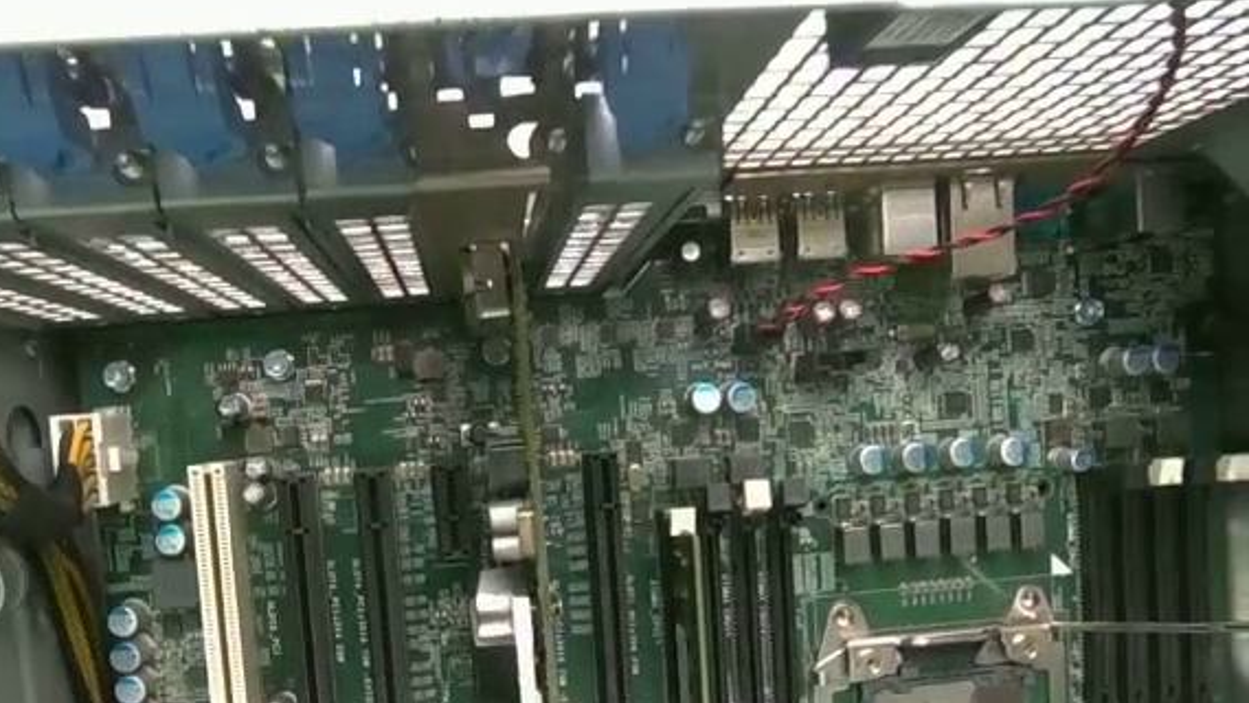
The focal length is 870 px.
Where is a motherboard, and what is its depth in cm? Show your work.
Location: (738, 508)
Edges: (98, 540), (1077, 545)
Size in pixels = √((1077 - 98)² + (545 - 540)²) = 979 px
Actual size ≈ 27.6 cm
Distance from the camera = focal length · actual size / size in pixels = 870 · 27.6 / 979 = 24.5 cm
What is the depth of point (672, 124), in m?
0.122
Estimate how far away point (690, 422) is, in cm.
24.1
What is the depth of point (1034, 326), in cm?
24.7
